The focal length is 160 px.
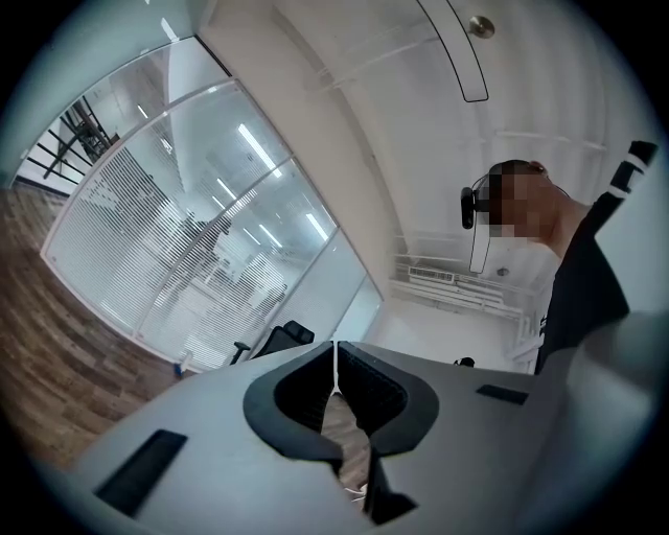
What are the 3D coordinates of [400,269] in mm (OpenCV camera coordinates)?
(1642, 76, 3620)

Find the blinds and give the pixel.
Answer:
[136,252]

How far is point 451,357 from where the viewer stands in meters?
2.410

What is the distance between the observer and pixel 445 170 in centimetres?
159.8

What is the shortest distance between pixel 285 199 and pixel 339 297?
1534 mm

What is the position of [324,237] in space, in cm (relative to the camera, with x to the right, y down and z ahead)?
(-10.1, -35.6, 196.5)

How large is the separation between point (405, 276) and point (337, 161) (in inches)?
112.31

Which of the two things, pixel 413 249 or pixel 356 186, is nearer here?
pixel 356 186

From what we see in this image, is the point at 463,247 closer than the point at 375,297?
Yes

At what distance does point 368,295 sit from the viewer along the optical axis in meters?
2.955

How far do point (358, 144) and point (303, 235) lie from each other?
1699 millimetres

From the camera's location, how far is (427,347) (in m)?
2.731

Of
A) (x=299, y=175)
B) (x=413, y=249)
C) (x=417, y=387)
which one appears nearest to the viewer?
(x=417, y=387)

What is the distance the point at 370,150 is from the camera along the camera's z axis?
79.61 inches

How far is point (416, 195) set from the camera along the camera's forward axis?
2.134 metres

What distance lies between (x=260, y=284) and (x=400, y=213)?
2467mm

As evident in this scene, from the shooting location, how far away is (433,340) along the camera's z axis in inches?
108.76

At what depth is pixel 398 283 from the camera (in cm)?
336.7
